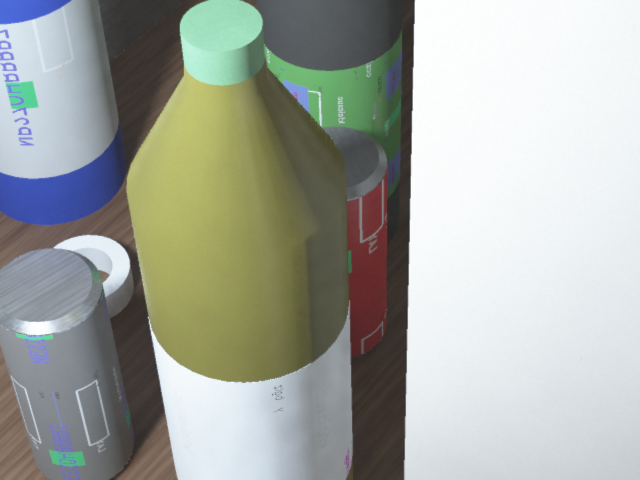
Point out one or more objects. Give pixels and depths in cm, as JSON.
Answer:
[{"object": "bottle", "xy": [245, 264], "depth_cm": 57.5}]

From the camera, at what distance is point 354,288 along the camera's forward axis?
30.87 inches

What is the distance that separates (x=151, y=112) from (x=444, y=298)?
0.568 metres

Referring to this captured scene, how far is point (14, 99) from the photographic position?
83.2 centimetres

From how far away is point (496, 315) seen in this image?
0.431 m

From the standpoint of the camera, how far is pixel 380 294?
805 mm

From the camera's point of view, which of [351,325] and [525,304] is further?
[351,325]

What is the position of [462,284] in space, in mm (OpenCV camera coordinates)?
(40, 13, 426)

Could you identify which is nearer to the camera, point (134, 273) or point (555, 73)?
point (555, 73)

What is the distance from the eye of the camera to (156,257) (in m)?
0.591

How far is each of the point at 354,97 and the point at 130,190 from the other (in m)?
0.218

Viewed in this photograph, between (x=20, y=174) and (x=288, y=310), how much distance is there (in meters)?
0.326

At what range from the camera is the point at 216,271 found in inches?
22.75

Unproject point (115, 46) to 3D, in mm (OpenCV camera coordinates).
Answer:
(-186, -176, 1370)

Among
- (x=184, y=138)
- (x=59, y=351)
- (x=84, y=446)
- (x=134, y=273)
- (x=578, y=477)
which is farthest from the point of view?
(x=134, y=273)

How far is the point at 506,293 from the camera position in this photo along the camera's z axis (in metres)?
0.423

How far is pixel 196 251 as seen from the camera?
1.881 feet

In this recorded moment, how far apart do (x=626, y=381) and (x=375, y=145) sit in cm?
33.6
